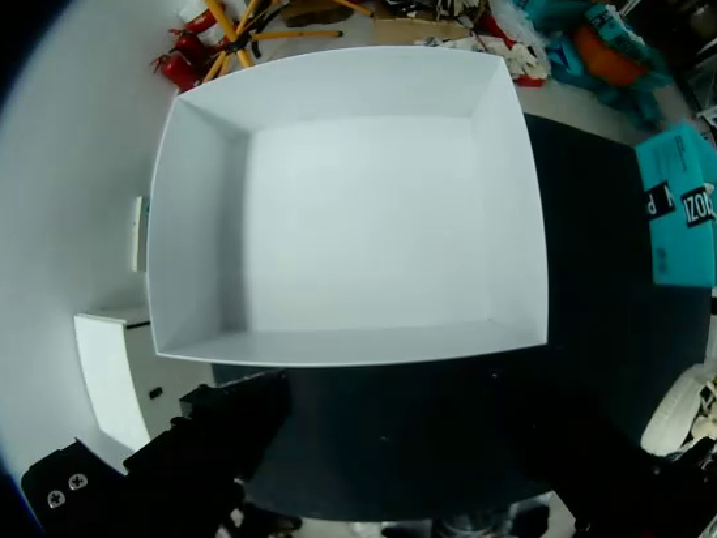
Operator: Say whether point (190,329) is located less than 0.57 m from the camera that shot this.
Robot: Yes.
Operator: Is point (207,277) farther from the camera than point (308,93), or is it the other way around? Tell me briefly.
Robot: Point (207,277) is the farther one.
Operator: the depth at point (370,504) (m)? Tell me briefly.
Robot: About 0.336 m.
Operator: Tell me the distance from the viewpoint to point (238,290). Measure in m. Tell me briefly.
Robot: I'd say 0.360 m.
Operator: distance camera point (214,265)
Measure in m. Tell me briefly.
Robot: Estimated at 0.354 m.
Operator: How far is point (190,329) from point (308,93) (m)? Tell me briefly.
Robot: Straight line: 0.317 m.
